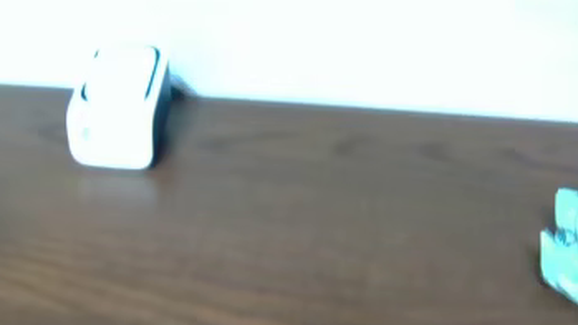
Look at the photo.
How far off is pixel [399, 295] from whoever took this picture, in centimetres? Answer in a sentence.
Pixel [399, 295] appears at a camera distance of 42.5 cm.
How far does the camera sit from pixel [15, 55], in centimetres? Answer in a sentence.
The depth of pixel [15, 55] is 65.4 cm.
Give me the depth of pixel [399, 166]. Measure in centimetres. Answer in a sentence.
From the viewpoint of this photo, pixel [399, 166] is 57.0 cm away.
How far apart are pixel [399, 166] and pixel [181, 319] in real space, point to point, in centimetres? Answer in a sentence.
Taking depth into account, pixel [399, 166] and pixel [181, 319] are 28.6 cm apart.
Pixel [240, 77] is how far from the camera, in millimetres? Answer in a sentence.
The distance between the lens and pixel [240, 77] is 654 mm.
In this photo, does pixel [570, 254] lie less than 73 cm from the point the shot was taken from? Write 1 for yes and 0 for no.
1
